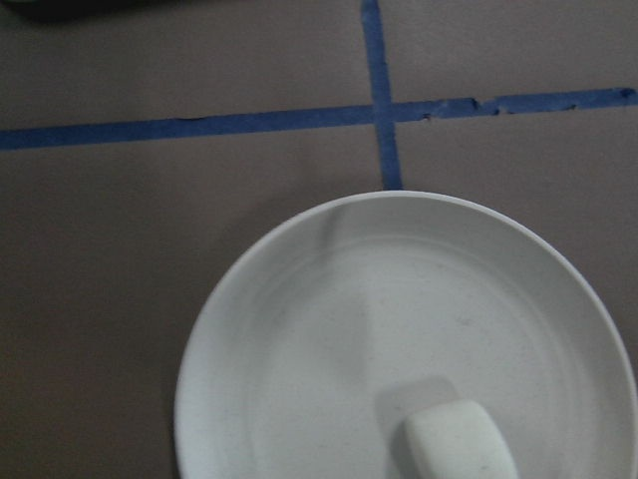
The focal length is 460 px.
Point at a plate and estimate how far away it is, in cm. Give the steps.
Position in the image: (300, 349)
Edges: (191, 334), (618, 334)
Apparent size = 618 - 191 = 427 px
Actual size: about 18.9 cm
Distance from the camera = focal length * actual size / apparent size = 460 * 18.9 / 427 = 20.4 cm
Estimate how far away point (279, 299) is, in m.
0.222
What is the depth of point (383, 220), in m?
0.219
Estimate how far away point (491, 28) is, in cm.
24.4
